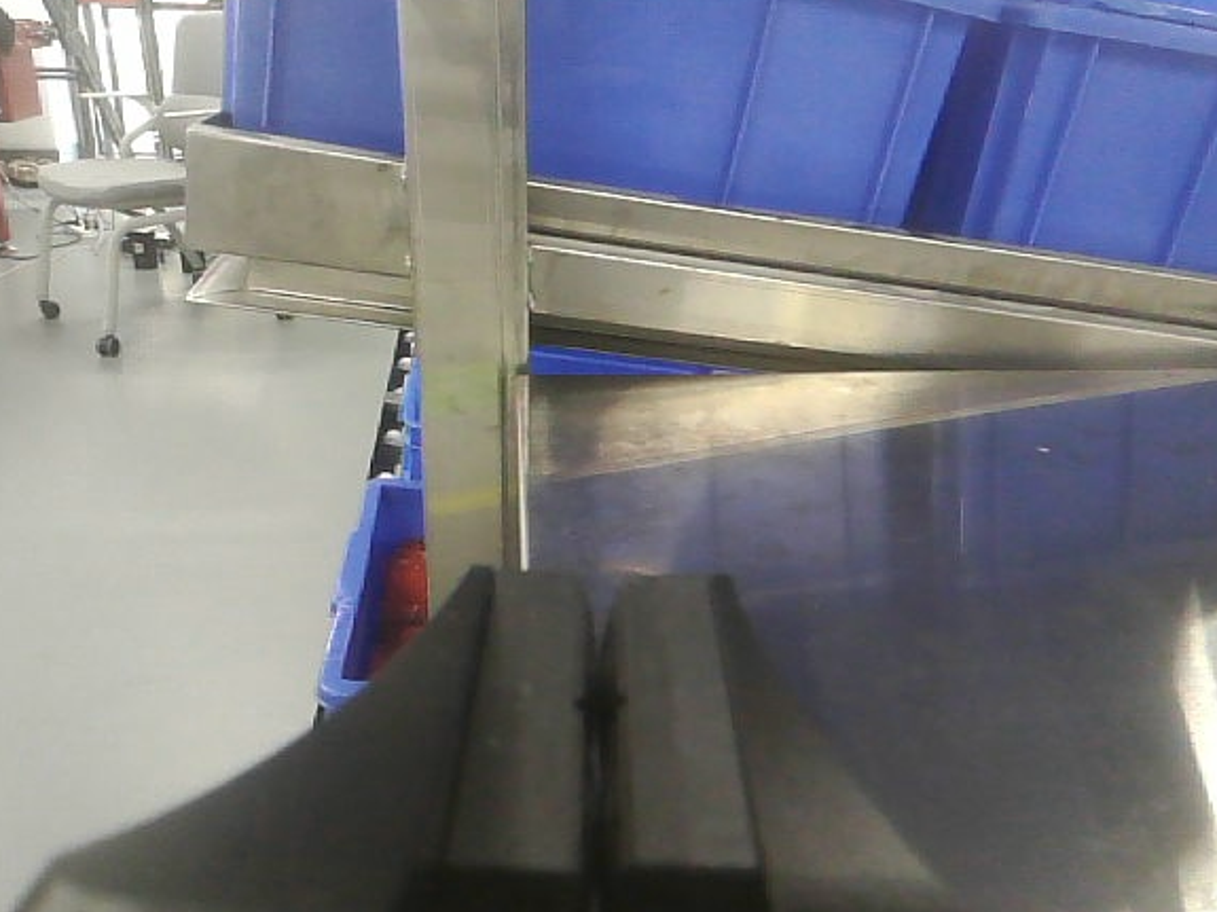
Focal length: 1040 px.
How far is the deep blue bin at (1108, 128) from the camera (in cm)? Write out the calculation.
True span: about 14.8 cm
Endpoints: (1090, 253), (1125, 18)
Apparent span = sqrt((1125 - 1090)^2 + (253 - 18)^2) = 238 px
Distance = focal length * true span / apparent span = 1040 * 14.8 / 238 = 64.7 cm
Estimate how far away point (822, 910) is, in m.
0.064
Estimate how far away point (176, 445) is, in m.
2.283
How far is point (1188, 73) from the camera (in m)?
0.654
